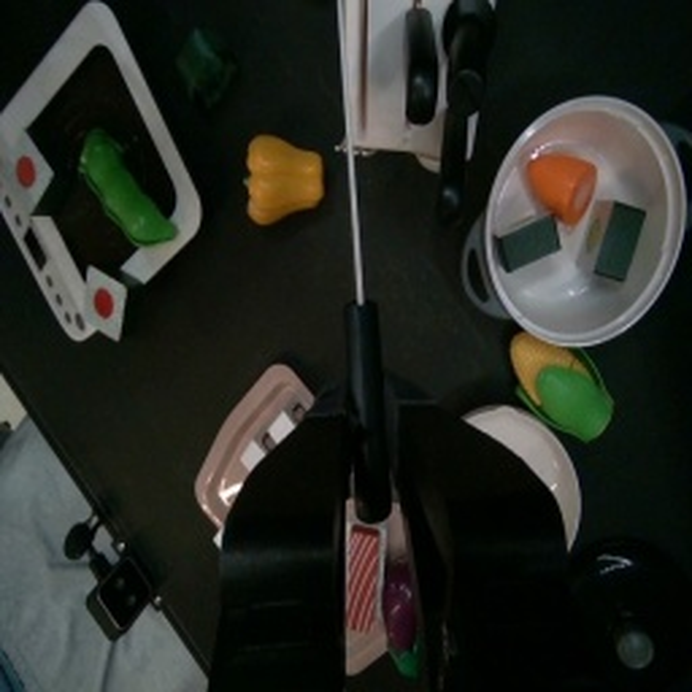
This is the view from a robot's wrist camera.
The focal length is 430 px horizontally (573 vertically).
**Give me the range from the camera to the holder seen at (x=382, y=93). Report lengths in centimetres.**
Around 23 cm.

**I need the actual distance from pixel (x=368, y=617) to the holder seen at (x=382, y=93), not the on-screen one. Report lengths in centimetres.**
Roughly 32 cm.

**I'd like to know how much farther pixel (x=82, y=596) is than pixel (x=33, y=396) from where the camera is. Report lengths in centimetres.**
18 cm, approximately.

